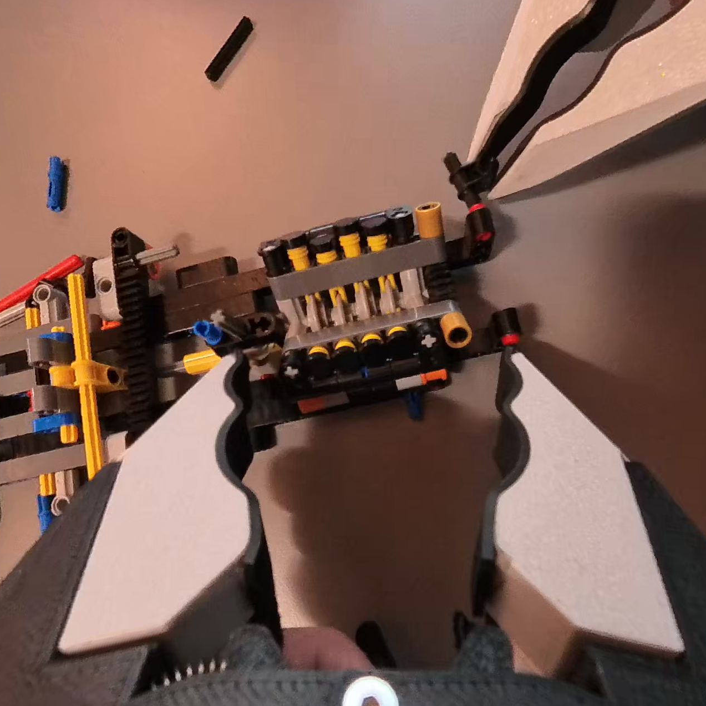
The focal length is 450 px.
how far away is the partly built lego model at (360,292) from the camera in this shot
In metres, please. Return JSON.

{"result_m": 0.139}

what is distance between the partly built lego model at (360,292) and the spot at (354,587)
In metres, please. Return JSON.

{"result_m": 0.094}

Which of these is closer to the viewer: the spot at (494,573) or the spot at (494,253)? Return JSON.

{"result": "spot at (494,573)"}

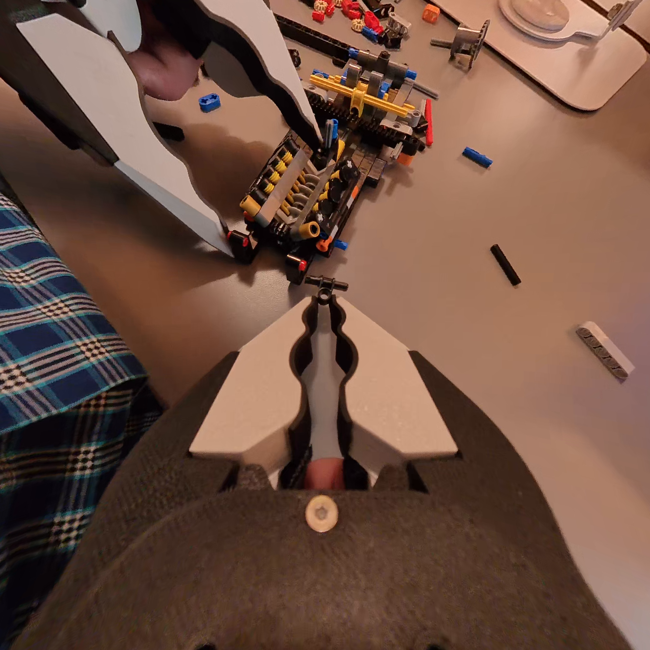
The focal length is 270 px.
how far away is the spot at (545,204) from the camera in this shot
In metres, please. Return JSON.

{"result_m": 0.213}

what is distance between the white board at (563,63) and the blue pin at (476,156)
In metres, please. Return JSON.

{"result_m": 0.179}

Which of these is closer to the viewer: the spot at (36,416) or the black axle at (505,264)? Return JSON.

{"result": "spot at (36,416)"}

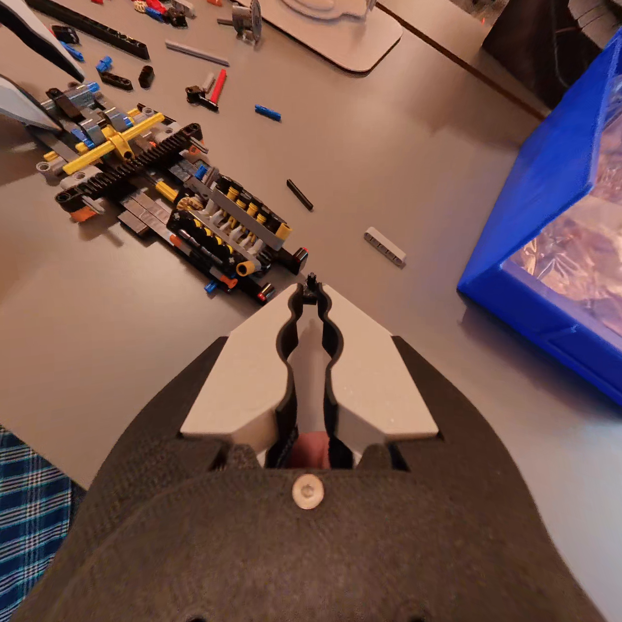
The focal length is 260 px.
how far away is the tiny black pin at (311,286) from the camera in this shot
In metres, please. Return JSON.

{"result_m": 0.148}

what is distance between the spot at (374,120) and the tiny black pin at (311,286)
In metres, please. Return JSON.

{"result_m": 0.236}

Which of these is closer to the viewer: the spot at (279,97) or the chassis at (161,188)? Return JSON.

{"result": "chassis at (161,188)"}

